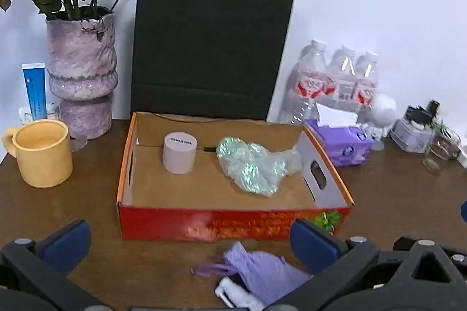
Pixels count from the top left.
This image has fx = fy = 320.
[request] If the wrist rolled 180 degrees so the camera is upside down, would the pink cylinder at (180, 153) show up to the left or right of the yellow mug?
[reply] left
[request] Sorting by position in the frame with the lowest in the image listed first, which of the purple knitted pouch or the pink cylinder at (180, 153) comes first?
[reply] the purple knitted pouch
[request] To keep a napkin apart from the yellow mug, which side of the photo, left or right, should it be placed on?
[reply] right
[request] In a mirrored copy of this image, which would be further left, the pink cylinder at (180, 153) or the purple knitted pouch?
[reply] the purple knitted pouch
[request] For which would a laser rangefinder at the camera measure a shorter light flight time: the purple knitted pouch or the pink cylinder at (180, 153)?
[reply] the purple knitted pouch
